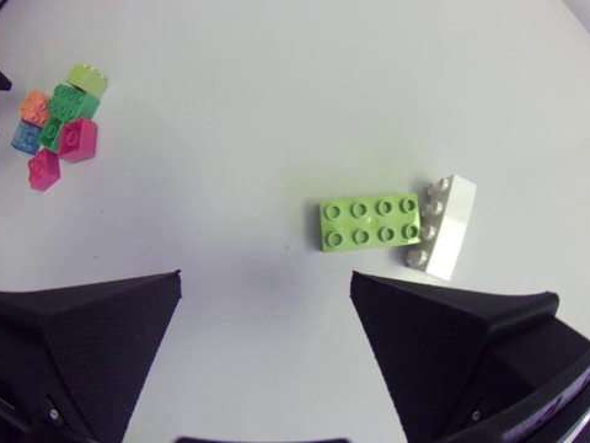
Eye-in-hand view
Q: If someone looks at a mirrored copy of this photo, which side, left or right, should they search for the pink brick at pixel 79,131? Return JSON.
A: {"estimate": "right"}
Q: To blur out the pink brick at pixel 79,131 for privacy, which half of the image can stay sharp, left or right? Return JSON.
A: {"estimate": "right"}
